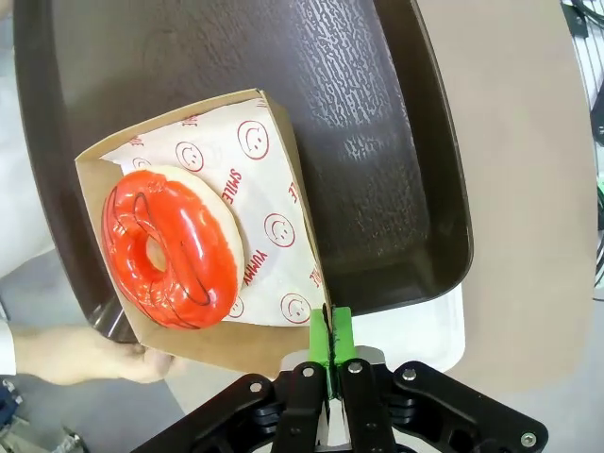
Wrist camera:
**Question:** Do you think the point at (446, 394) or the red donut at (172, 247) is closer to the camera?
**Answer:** The point at (446, 394).

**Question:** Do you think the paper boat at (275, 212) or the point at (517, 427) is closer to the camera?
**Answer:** The point at (517, 427).

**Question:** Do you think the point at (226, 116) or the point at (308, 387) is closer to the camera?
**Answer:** The point at (308, 387).

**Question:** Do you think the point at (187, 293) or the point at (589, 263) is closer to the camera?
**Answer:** The point at (187, 293).

